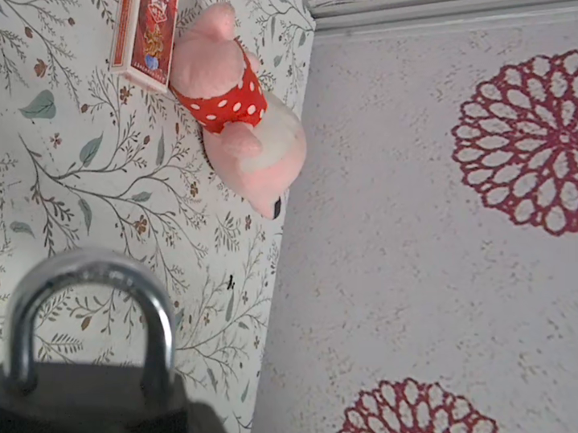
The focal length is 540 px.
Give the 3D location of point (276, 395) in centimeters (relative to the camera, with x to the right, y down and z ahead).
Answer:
(-2.5, 20.7, 75.5)

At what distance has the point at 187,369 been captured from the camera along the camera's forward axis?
0.545 metres

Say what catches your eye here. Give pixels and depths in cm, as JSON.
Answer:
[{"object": "lock", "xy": [84, 269], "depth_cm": 7.7}, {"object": "card box", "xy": [145, 24], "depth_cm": 41.0}, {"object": "plush", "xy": [227, 103], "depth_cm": 46.7}]

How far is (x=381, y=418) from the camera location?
0.718 m

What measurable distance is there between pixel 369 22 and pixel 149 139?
0.485 m

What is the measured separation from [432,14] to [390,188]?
230 millimetres

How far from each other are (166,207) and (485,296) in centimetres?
38.9

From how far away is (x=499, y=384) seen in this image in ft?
2.287

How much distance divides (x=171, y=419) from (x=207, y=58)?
0.385 m

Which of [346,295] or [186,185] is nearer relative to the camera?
[186,185]

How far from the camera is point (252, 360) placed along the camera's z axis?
0.683 m

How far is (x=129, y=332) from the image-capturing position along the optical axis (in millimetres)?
453

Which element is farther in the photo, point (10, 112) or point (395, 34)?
point (395, 34)

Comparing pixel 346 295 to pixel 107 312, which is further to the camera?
pixel 346 295

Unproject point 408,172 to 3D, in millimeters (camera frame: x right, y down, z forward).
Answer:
(138, -57, 785)

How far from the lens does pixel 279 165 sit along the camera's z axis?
52.2 cm

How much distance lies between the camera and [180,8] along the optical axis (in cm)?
48.8

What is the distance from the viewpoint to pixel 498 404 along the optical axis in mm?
693
